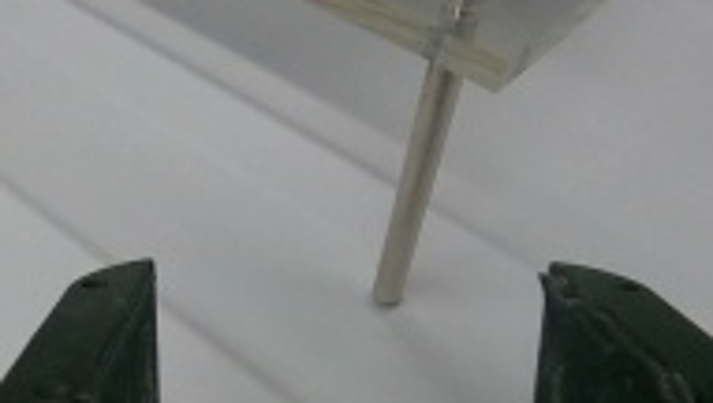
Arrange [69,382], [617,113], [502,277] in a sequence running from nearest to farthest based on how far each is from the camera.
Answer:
1. [69,382]
2. [502,277]
3. [617,113]

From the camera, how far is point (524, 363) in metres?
0.156

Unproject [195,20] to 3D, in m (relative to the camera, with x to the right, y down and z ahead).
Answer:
(-0.044, -0.049, 0.221)

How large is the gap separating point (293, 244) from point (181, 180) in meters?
0.032

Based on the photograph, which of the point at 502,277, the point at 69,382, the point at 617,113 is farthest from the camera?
the point at 617,113

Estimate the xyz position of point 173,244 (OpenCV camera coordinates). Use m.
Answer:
(-0.040, 0.009, 0.174)

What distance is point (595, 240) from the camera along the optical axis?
0.174m

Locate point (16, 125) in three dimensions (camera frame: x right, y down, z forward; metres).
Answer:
(-0.085, -0.019, 0.197)

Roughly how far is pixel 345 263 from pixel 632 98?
82 millimetres

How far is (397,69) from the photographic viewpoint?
20.8 centimetres

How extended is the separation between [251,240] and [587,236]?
7.1 centimetres

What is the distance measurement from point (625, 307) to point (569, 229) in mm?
91

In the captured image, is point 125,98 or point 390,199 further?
point 125,98

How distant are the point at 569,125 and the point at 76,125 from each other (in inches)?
4.64

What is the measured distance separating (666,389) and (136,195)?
135 mm

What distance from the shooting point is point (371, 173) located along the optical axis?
18.6cm

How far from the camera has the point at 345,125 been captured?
0.643 feet

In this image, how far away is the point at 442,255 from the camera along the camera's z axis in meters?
0.172

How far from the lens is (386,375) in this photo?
0.154 m

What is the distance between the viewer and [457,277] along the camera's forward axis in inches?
6.63

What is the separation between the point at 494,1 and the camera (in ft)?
0.389

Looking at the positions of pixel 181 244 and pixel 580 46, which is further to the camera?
pixel 580 46
